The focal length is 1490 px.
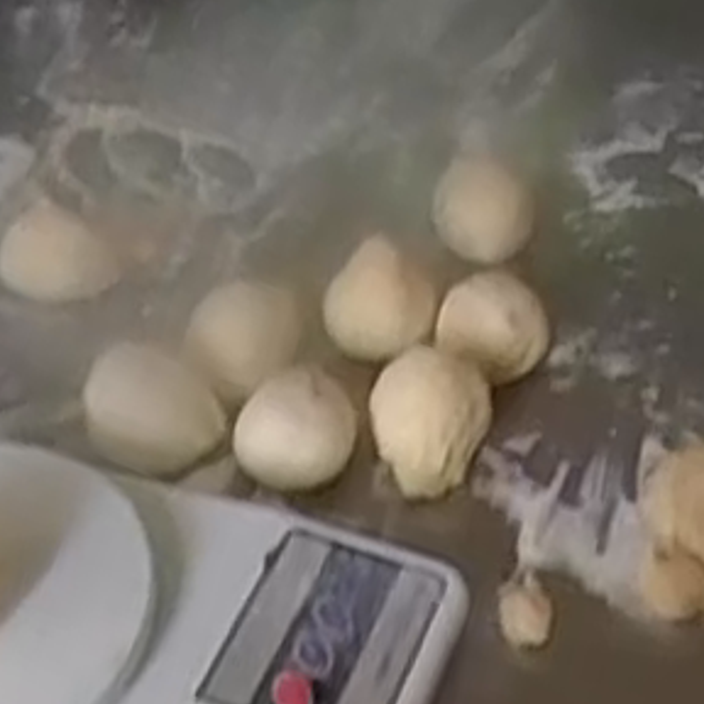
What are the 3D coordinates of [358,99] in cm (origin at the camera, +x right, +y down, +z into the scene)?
(0.3, -12.5, 73.6)

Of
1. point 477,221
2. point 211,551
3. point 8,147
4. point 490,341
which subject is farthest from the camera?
point 8,147

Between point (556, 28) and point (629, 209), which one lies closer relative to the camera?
point (629, 209)

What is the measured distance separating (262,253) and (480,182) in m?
0.10

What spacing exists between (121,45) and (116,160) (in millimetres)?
120

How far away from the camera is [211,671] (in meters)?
0.45

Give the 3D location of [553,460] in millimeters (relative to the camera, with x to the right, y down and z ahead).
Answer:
(73, 39, 538)

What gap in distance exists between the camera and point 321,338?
1.892ft

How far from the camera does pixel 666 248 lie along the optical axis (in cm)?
62.3

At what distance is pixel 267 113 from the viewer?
2.389ft

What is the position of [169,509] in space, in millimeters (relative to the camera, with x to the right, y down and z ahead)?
(-59, 51, 498)

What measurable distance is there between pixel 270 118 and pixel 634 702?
0.37 m

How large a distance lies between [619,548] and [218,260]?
0.752 ft

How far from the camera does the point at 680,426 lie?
0.54m

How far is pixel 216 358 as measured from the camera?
0.55 meters

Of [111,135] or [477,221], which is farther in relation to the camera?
[111,135]

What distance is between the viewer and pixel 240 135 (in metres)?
0.72

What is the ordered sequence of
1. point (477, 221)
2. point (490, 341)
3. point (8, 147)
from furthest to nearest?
point (8, 147)
point (477, 221)
point (490, 341)

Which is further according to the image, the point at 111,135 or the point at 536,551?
the point at 111,135

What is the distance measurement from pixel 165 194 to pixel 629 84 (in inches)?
9.23

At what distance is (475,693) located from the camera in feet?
1.52

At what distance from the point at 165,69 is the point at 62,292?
206mm

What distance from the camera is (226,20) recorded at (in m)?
0.81
